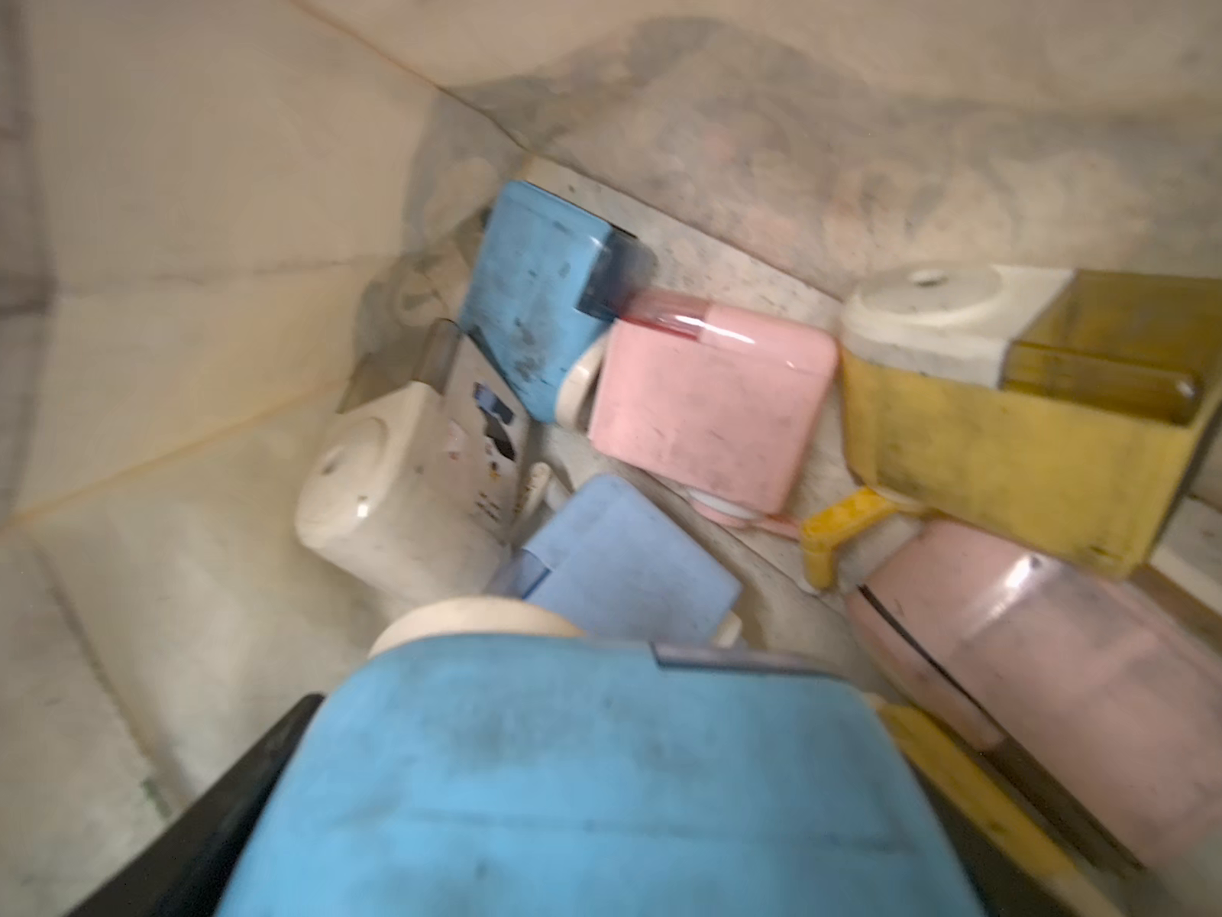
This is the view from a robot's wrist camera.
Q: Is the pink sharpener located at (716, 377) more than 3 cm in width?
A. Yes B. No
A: A
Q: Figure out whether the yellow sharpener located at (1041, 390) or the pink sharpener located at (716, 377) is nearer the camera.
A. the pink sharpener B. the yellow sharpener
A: B
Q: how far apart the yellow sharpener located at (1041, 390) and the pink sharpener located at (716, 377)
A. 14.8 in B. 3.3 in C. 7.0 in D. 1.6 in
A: B
